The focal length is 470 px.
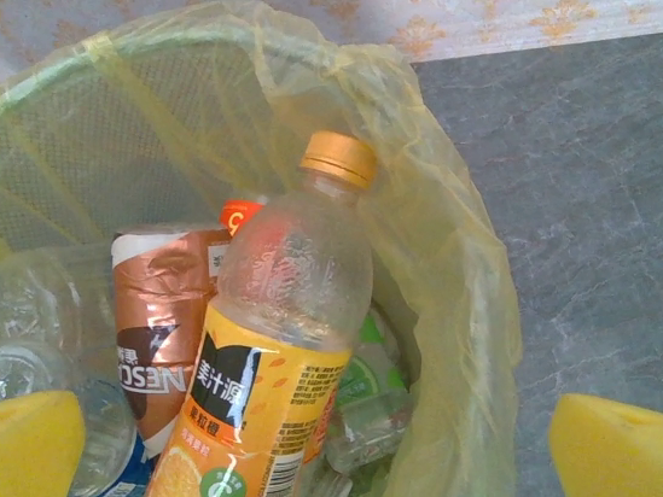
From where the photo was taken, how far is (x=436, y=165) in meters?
0.14

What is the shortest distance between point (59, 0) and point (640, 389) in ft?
2.04

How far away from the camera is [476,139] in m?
0.48

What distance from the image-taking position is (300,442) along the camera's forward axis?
0.18m

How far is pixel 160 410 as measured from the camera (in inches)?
8.48

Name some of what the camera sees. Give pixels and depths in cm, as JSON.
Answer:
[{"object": "yellow bag", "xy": [443, 253], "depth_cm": 15.4}, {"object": "orange juice bottle", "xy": [274, 363], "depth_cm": 17.0}, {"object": "brown-labelled bottle", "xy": [160, 326], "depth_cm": 20.9}]

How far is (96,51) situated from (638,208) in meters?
0.44

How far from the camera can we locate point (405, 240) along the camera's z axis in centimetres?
19.6

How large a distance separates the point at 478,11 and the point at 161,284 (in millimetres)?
422

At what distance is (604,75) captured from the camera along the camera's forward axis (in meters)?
0.48

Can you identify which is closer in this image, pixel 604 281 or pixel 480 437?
pixel 480 437

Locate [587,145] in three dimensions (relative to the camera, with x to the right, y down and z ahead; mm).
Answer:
(245, -99, 455)

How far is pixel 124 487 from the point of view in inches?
9.21

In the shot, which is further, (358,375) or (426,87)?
(426,87)

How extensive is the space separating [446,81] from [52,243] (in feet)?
1.36

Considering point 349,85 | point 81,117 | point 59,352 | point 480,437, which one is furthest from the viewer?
point 81,117

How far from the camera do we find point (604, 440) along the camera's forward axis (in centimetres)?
8.1

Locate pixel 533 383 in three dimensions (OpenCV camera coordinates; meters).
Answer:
(0.163, 0.109, 0.388)
